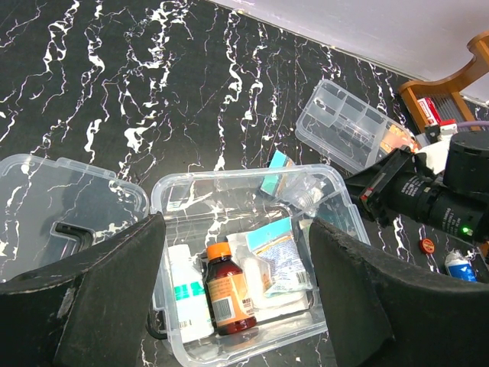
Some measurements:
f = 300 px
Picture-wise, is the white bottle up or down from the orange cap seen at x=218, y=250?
Down
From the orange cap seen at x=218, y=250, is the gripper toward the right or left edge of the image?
Right
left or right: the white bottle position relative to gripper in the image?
Left
